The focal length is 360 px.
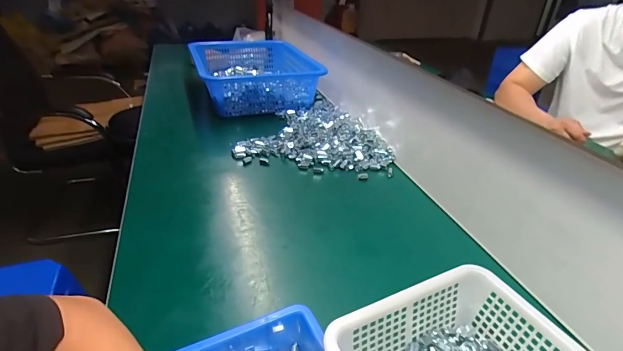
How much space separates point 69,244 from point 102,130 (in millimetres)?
565

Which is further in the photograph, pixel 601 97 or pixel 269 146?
pixel 601 97

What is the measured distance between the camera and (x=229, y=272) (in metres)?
0.523

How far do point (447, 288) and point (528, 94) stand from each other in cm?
96.6

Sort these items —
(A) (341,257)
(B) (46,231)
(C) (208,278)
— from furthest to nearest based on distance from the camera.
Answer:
(B) (46,231)
(A) (341,257)
(C) (208,278)

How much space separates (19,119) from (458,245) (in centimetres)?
149.9

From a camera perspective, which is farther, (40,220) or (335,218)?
(40,220)

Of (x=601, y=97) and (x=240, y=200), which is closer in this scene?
(x=240, y=200)

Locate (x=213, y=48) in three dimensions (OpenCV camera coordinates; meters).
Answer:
(-0.346, -0.448, 1.261)

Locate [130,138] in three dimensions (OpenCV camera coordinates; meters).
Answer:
(-0.636, -0.129, 1.252)

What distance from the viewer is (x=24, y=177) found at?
5.291ft

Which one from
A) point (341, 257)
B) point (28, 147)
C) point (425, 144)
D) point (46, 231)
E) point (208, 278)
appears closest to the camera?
point (208, 278)

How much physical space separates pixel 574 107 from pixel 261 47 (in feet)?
3.376

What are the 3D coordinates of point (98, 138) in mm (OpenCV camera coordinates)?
(-862, -151, 1441)

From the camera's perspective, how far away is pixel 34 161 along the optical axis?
1410mm

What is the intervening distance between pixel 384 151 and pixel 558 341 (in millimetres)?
517

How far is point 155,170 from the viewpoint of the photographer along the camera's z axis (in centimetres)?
79.8

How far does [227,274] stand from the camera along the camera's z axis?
20.46 inches

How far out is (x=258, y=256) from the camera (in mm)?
558

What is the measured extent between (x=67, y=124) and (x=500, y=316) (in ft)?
5.204

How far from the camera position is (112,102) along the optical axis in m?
1.754

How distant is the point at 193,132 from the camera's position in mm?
945

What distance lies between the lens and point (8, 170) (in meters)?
1.660
